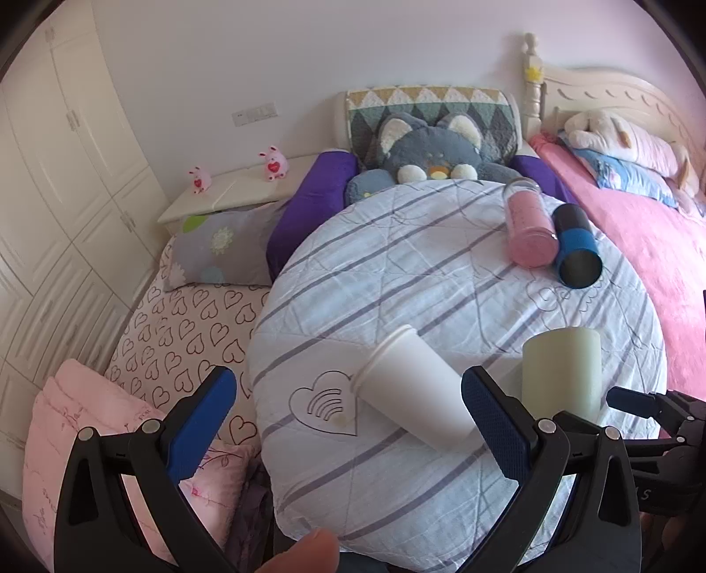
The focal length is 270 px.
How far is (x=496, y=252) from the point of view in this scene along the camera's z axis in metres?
0.316

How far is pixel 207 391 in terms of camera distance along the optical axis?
8.3cm

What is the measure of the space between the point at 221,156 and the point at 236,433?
1424mm

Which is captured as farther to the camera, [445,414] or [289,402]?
[289,402]

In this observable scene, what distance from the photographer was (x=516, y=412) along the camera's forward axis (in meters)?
0.072

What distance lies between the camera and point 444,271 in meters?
0.312

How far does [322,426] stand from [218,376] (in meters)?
0.157

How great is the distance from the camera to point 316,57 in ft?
2.813

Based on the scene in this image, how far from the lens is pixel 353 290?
1.040 ft

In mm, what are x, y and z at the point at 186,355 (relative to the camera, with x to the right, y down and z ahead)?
(-578, 237, 840)

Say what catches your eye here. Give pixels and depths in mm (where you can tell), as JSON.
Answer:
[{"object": "grey cat plush", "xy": [428, 149], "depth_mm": 793}, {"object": "white plush animal", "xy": [618, 136]}, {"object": "cream nightstand", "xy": [238, 194], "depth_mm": 1162}, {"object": "heart-print sheet", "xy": [185, 326], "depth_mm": 933}, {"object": "carved cream headboard", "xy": [618, 92]}, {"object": "bed", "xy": [639, 246]}]

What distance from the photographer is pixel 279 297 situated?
1.105 ft

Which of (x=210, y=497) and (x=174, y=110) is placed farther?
(x=174, y=110)

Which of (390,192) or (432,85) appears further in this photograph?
(432,85)

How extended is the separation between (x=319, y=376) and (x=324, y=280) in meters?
0.126

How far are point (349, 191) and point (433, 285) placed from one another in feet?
2.090

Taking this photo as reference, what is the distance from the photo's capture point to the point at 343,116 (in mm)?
913

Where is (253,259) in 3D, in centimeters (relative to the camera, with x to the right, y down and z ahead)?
(-33.7, -11.1, 94.5)
